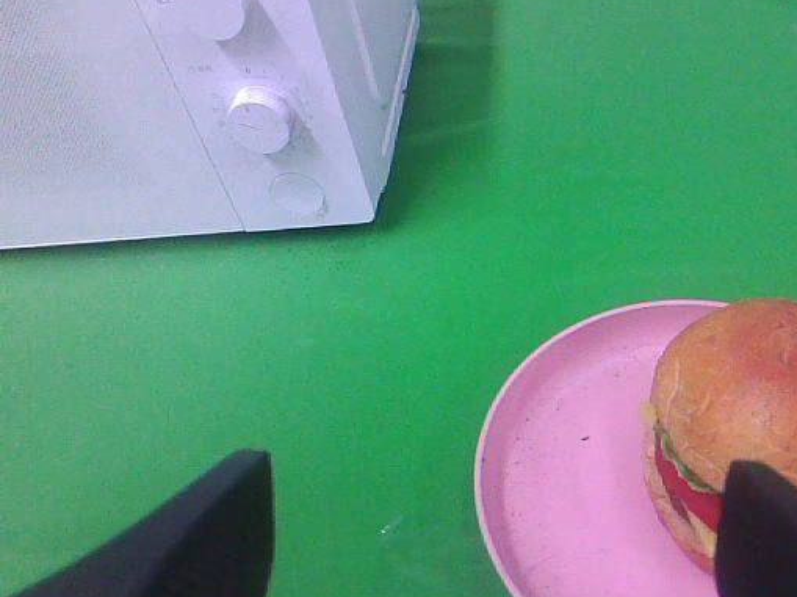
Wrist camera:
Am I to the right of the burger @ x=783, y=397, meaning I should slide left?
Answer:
no
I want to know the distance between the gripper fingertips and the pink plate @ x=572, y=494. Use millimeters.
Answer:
280 millimetres
